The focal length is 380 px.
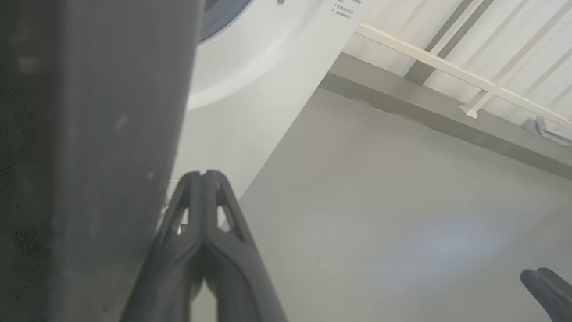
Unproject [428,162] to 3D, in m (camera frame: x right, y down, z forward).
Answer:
(0.460, 0.000, 1.387)

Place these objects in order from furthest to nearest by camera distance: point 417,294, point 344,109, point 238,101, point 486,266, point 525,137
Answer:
1. point 525,137
2. point 344,109
3. point 486,266
4. point 417,294
5. point 238,101

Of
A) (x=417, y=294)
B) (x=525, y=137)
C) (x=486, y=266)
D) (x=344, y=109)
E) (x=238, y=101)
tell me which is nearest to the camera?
(x=238, y=101)

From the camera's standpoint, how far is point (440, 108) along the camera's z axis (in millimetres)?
1662

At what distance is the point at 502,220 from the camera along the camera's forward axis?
52.08 inches

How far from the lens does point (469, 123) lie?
1.671 meters

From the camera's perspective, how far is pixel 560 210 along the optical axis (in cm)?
160.2

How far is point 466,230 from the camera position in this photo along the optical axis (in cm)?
117.4

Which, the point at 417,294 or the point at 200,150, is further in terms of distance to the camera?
the point at 417,294

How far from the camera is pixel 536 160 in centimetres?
179.9

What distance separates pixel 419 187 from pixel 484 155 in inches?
23.06

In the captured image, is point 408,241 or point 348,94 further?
point 348,94

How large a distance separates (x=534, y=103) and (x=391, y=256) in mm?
1235

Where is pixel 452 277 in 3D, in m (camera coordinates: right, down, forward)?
(0.370, 0.260, 0.990)

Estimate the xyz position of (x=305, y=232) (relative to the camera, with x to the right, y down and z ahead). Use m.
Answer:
(0.035, 0.145, 0.837)

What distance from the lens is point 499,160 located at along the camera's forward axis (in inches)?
66.60

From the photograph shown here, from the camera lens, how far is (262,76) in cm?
47.5

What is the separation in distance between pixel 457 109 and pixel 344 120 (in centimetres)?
66.6

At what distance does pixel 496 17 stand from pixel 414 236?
0.992m

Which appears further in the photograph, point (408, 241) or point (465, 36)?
point (465, 36)

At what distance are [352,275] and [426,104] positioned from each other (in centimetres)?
100.7

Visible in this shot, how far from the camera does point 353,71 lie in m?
1.515

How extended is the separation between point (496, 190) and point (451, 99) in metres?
0.483
